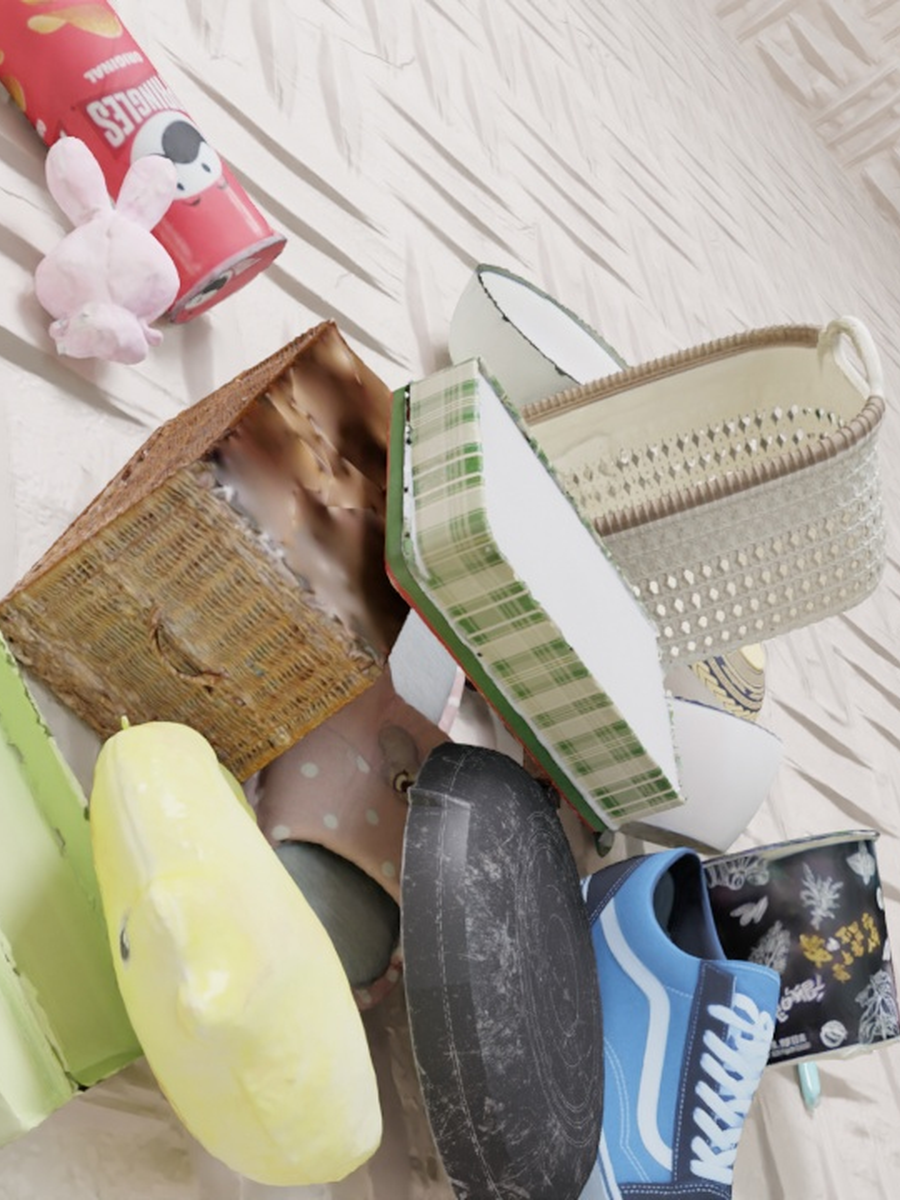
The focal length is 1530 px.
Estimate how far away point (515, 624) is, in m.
0.63
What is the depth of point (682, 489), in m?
0.81
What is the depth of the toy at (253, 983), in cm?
50.5
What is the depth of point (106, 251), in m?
0.68
